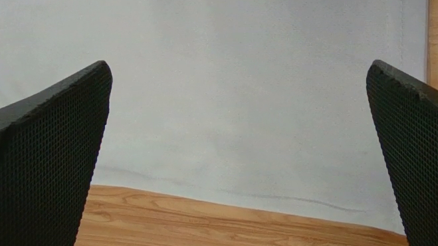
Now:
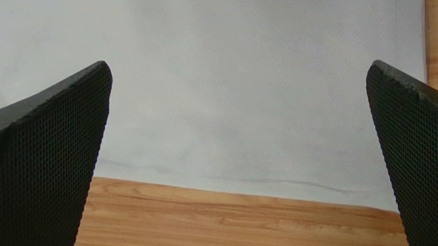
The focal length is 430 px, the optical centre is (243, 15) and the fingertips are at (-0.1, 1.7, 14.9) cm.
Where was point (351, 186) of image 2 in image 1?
[355, 206]
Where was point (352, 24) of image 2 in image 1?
[361, 55]
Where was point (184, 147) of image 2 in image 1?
[202, 161]
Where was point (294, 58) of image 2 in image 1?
[308, 84]
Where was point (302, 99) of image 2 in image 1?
[313, 121]
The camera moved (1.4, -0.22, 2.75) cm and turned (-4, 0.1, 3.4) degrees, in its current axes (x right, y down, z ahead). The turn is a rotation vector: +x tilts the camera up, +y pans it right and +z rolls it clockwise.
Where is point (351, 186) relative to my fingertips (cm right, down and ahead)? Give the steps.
Match in image 1: (355, 206)
Lens distortion: small
Corrected for the turn = (355, 206) rotated by (4, -0.1, -3.4) degrees = (361, 164)
Disparity in y = 164 - 186 = -22 px
Pixels from centre = 164 - 15 = 149 px
Depth = (focal length * move down - pixels from centre * move ahead) / disparity = (430 * (-0.22) - 149 * 2.75) / (-22) = (-94.6 - 409.75) / (-22) = -504.35 / (-22) = 22.9 cm
Right of the camera = (x - centre x) * depth / focal length = (351 - 243) * 22.9 / 430 = 5.8 cm
Down from the camera = (y - centre y) * depth / focal length = (186 - 15) * 22.9 / 430 = 9.1 cm
Offset = (right, down, depth) - fingertips = (5.8, 9.1, 22.9) - (-0.1, 1.7, 14.9) = (5.9, 7.4, 8.0) cm
Is that point where the fingertips would close? no
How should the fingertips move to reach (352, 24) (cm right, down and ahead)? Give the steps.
Match in image 1: (361, 55)
Lens distortion: small
Corrected for the turn = (361, 55) rotated by (4, -0.1, -3.4) degrees = (361, 18)
Disparity in x = 361 - 352 = 9 px, too small to triangulate
Depth ~ 20.0 cm
Right of the camera = (x - centre x) * depth / focal length = (352 - 243) * 20.0 / 430 = 5.1 cm
Down from the camera = (y - centre y) * depth / focal length = (24 - 15) * 20.0 / 430 = 0.4 cm
Offset = (right, down, depth) - fingertips = (5.1, 0.4, 20.0) - (-0.1, 1.7, 14.9) = (5.2, -1.3, 5.1) cm
Is that point where the fingertips would close? no
